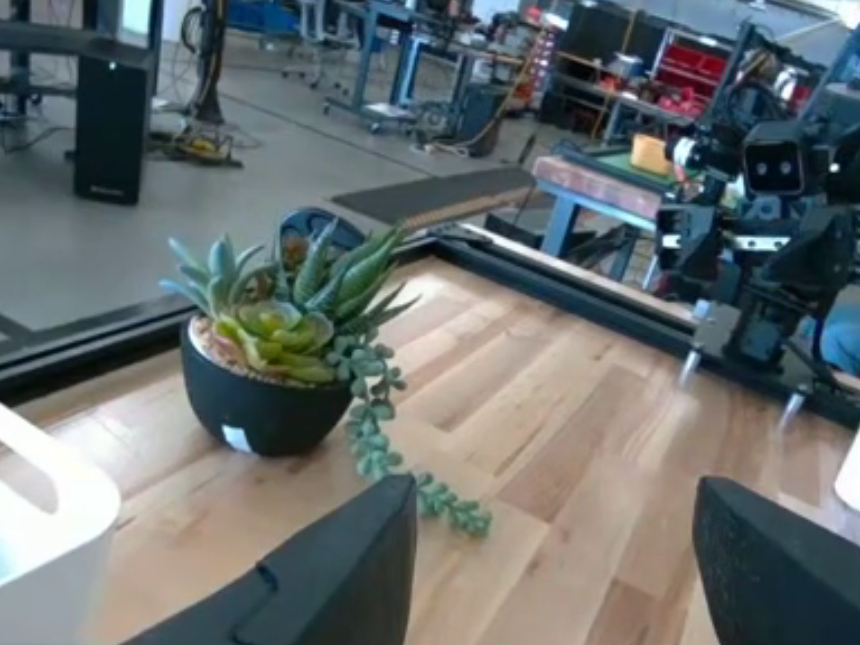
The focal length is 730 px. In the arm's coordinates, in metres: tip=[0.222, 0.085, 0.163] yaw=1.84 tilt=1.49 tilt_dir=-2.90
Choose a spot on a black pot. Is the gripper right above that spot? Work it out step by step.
Black pot: at (265, 404)
Going straight down, the gripper lands: below the image
Offset right in the image ≈ -0.100 m
Offset up in the image ≈ 0.246 m
Image right, in the arm's axes = (cos(yaw), sin(yaw)) = (cos(1.84), sin(1.84)) = (-0.266, 0.964)
Image up, in the arm's axes = (-sin(yaw), cos(yaw)) = (-0.964, -0.266)
Move = offset right * image right + offset up * image up = -0.100 * (-0.266, 0.964) + 0.246 * (-0.964, -0.266) = (-0.211, -0.162) m
Target = tip + move = (0.222, 0.085) + (-0.211, -0.162) = (0.011, -0.077) m
Distance to move = sqrt((-0.211)^2 + (-0.162)^2) = 0.266 m
Lined up (within 0.02 m)? 0.266 >= 0.02, so no
